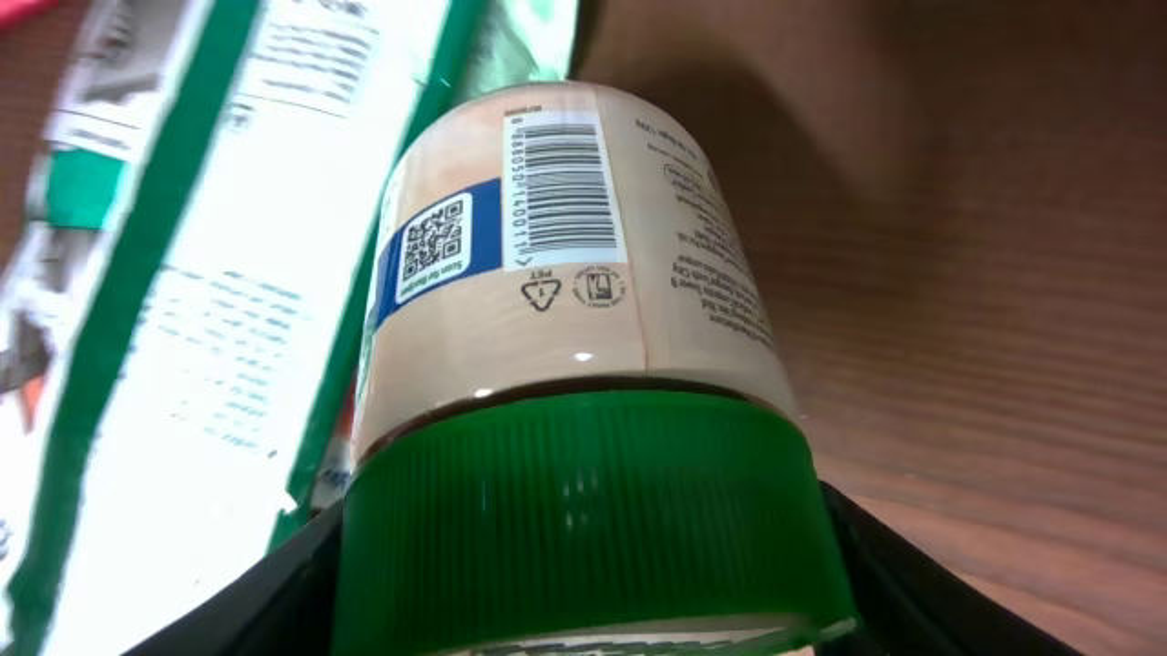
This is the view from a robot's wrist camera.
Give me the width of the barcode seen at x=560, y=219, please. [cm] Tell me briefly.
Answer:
The barcode seen at x=560, y=219 measures 1.5 centimeters across.
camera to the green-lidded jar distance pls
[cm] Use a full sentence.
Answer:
As far as I can tell, the green-lidded jar is 5.8 centimeters from the camera.
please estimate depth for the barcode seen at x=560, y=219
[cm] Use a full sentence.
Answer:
In camera coordinates, the barcode seen at x=560, y=219 has a depth of 8.0 centimeters.
